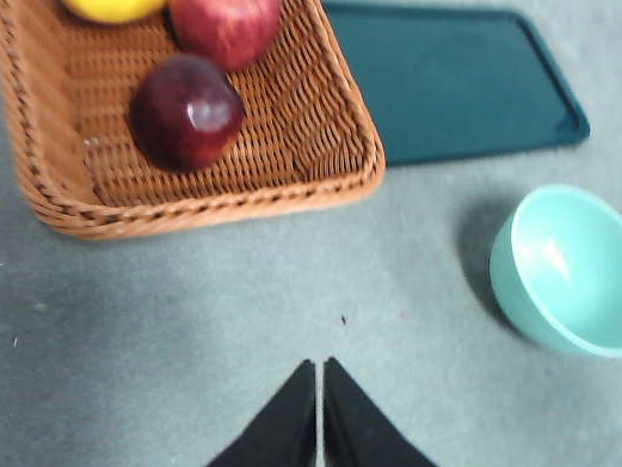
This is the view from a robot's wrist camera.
Prompt: how far the basket floor at (x=289, y=136) from the apple at (x=226, y=7)
No need to be exact.
Response: 9 cm or so.

Prompt: Could you estimate how far the basket floor at (x=289, y=136) is from the camera? No need to be exact.
Response: 37 cm, roughly.

Prompt: Camera-to-apple at (x=226, y=7) range? No need to be exact.
Response: The depth is 32 cm.

Prompt: does the camera sit more than 40 cm from the plum at (x=186, y=114)
Response: Nope.

Prompt: Which object, point (x=61, y=404) or point (x=118, y=201), has more distance to the camera?
Response: Probably point (x=118, y=201).

Prompt: I need to know: is point (x=205, y=354) over 62 cm from the camera?
Response: Nope.

Prompt: Give me the range from the camera to point (x=343, y=382). No need to be exact.
Response: Point (x=343, y=382) sits about 11 cm away.

Prompt: how far is it the plum at (x=186, y=114) to point (x=205, y=354)
No need to be exact.
Response: Just about 13 cm.

